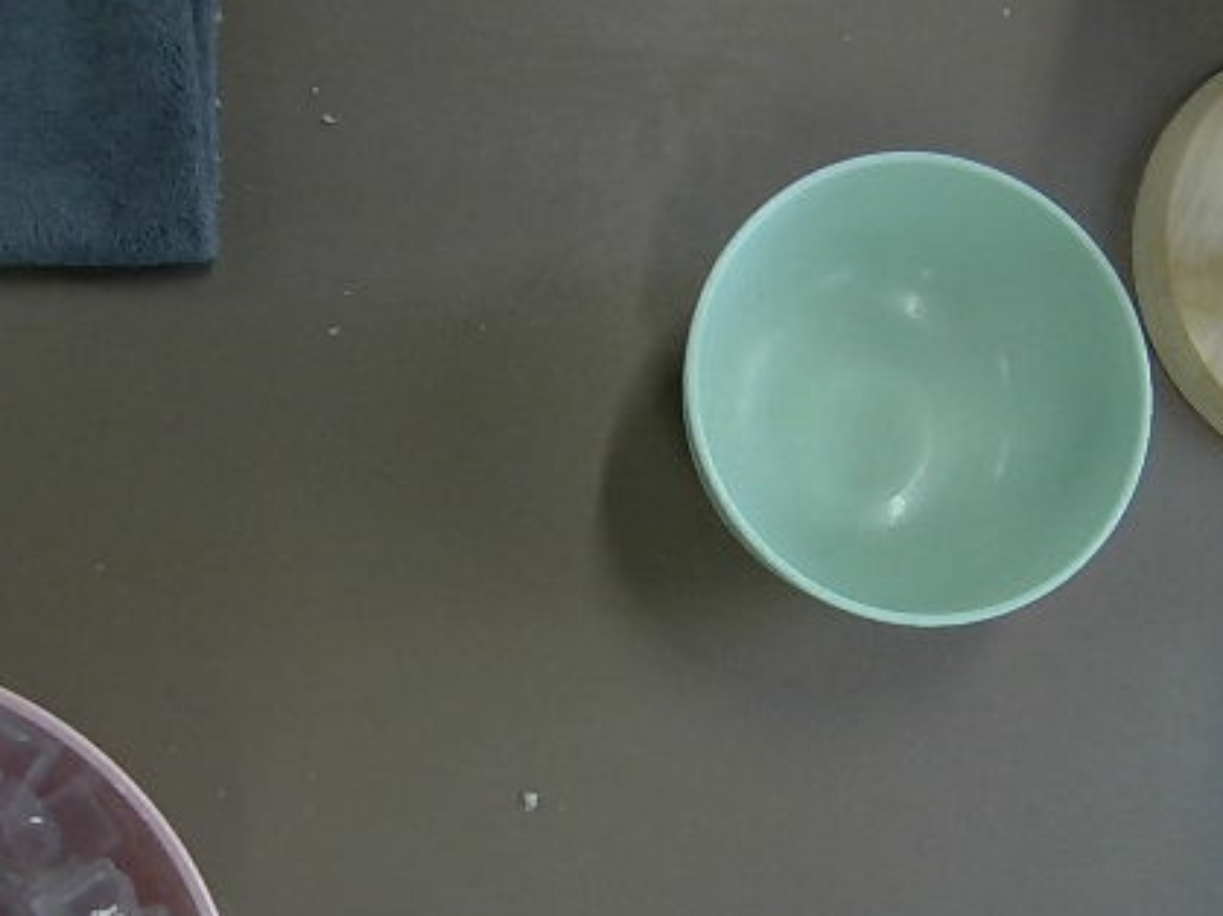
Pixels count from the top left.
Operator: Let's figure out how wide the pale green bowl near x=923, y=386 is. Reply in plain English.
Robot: The pale green bowl near x=923, y=386 is roughly 5 inches across.
